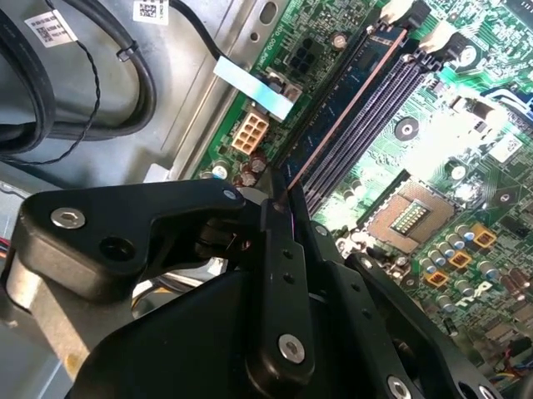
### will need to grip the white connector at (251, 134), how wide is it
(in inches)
0.5 in or so.

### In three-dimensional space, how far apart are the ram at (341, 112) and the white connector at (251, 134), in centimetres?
Best guess: 4.2 cm.

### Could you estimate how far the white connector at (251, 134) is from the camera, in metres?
0.151 m or so.

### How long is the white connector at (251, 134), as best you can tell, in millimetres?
Maybe 20 mm.

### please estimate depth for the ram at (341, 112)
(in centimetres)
Its depth is about 13.3 cm.

